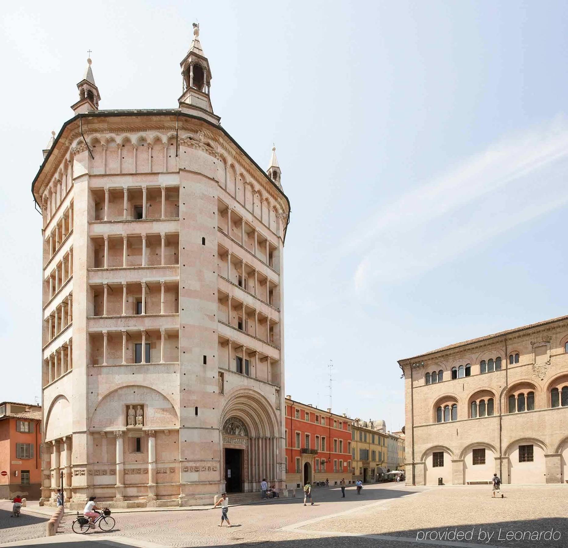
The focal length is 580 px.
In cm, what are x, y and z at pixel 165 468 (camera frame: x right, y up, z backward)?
(-729, -1191, -3547)

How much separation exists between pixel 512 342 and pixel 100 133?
39941mm

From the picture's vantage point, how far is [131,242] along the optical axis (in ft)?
130

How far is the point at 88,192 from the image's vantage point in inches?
1554

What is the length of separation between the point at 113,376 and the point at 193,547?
19520 mm

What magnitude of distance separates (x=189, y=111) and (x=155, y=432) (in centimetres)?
2241

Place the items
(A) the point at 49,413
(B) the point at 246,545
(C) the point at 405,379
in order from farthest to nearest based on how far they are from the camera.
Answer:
(C) the point at 405,379 → (A) the point at 49,413 → (B) the point at 246,545

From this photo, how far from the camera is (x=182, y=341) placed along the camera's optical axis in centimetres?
3725

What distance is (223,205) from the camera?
42.8m

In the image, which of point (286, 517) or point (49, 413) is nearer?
point (286, 517)

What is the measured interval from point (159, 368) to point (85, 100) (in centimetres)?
2091

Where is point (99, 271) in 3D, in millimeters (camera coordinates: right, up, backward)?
(-12267, 152, -38406)

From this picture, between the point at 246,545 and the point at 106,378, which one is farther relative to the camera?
the point at 106,378

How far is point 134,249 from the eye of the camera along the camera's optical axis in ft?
131

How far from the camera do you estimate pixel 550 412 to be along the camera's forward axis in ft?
163

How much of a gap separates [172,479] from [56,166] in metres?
25.4

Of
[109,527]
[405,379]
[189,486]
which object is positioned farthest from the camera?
[405,379]

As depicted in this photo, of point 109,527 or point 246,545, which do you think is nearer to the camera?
point 246,545

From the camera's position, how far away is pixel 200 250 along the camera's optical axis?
1547 inches

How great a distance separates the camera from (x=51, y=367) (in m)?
43.9

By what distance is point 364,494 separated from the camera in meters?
49.2

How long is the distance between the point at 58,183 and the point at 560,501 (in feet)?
132

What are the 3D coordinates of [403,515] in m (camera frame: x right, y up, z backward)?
(5.64, -11.45, -27.36)
